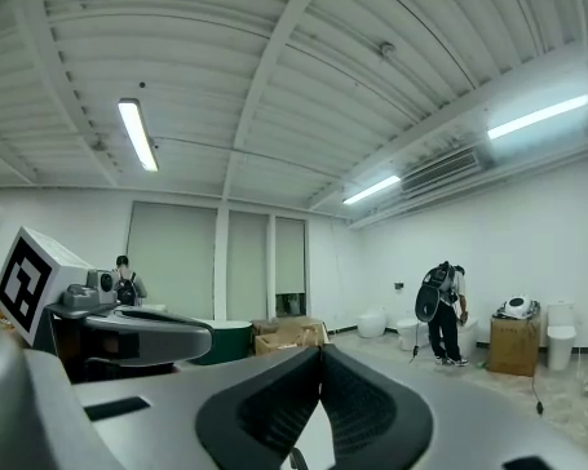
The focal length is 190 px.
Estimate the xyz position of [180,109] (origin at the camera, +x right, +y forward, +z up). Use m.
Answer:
(-1.242, 1.807, 1.337)

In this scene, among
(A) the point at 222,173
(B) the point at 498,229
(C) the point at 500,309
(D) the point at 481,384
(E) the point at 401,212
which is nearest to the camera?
(D) the point at 481,384

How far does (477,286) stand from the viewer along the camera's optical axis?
2.15 meters

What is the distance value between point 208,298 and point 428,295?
359.6 centimetres

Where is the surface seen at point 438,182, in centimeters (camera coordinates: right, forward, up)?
(220.2, 248.6, 85.9)

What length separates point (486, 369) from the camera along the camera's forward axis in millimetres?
1309

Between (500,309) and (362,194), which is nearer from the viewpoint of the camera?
(500,309)

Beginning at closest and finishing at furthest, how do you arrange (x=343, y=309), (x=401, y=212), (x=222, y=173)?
1. (x=222, y=173)
2. (x=401, y=212)
3. (x=343, y=309)

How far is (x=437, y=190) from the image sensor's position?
8.564ft

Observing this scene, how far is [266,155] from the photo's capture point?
8.144ft

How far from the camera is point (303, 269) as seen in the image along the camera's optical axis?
4223mm

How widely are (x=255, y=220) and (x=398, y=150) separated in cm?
294.3

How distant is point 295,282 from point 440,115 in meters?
3.74

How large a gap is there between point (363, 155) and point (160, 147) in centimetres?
283.6

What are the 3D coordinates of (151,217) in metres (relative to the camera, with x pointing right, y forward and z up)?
(-2.663, 3.346, 0.352)

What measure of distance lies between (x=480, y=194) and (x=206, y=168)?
440.4 centimetres

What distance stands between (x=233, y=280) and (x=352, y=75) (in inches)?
141.82

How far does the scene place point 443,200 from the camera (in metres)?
2.86

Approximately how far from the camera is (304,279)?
418.1 centimetres

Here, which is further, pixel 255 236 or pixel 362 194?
pixel 255 236

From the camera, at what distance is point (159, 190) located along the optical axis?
3.21 metres

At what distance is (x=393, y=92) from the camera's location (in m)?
1.54

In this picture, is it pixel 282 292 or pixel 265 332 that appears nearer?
pixel 265 332
